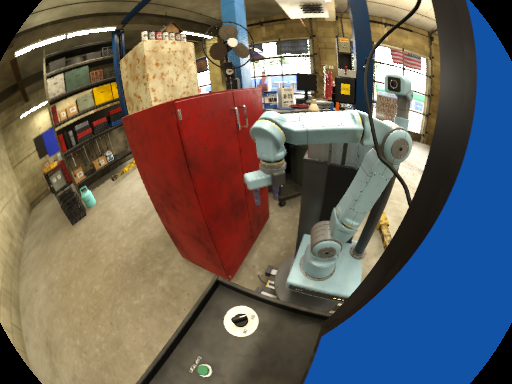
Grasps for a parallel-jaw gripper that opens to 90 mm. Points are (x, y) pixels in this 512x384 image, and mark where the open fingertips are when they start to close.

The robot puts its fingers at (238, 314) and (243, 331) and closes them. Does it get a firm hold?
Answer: Yes

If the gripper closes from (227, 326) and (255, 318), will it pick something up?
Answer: Yes

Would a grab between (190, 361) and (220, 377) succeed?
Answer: Yes

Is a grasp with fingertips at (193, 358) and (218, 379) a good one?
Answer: Yes

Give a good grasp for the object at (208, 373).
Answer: [[203, 359], [207, 381]]

